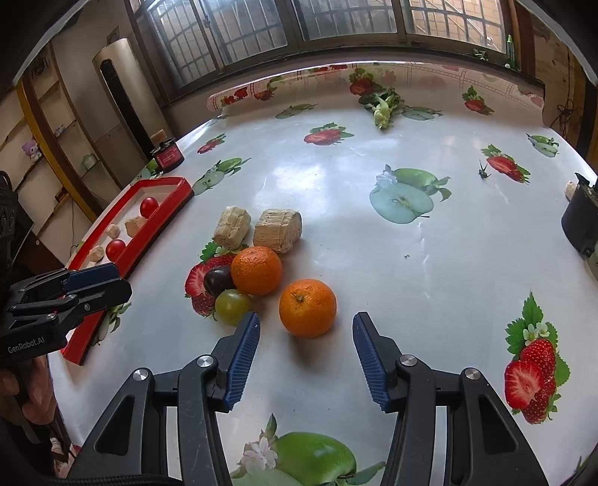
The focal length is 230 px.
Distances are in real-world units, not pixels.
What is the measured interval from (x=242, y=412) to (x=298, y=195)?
20.1 centimetres

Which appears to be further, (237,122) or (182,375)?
(237,122)

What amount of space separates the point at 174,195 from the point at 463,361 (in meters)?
0.344

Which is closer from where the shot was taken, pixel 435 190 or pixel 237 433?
pixel 237 433

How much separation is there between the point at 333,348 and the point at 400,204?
13.9 cm

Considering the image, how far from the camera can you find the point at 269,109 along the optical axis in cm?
49.4

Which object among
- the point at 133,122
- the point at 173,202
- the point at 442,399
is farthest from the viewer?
the point at 133,122

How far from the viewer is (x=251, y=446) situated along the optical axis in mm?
103

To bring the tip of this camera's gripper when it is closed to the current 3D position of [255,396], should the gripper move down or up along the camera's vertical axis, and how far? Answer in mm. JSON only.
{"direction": "down", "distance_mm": 51}

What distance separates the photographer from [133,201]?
0.362 meters

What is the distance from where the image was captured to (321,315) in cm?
12.6

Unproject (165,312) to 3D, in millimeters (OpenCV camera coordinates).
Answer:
(-129, 51, 180)

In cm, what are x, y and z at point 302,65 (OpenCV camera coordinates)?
(-1.2, -110.0, 98.4)

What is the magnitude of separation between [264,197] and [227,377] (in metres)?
0.204

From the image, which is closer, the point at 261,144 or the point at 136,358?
the point at 136,358

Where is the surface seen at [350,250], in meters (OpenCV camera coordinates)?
(0.035, -0.006, 0.176)

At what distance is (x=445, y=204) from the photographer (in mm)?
182

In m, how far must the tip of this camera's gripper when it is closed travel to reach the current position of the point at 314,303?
0.012

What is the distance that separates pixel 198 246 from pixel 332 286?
14.8 centimetres

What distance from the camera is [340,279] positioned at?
0.163 metres

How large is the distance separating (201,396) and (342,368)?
0.295 ft

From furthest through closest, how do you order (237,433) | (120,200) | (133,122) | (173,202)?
(133,122)
(120,200)
(173,202)
(237,433)

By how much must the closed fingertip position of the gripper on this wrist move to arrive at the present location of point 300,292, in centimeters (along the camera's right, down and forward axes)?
(-0.4, -1.7, 0.2)

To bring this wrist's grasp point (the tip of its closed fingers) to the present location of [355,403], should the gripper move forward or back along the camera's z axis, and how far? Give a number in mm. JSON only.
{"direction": "back", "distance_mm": 19}

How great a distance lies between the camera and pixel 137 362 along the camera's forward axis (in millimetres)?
153

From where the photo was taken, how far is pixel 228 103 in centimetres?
47.9

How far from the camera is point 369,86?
1.333 feet
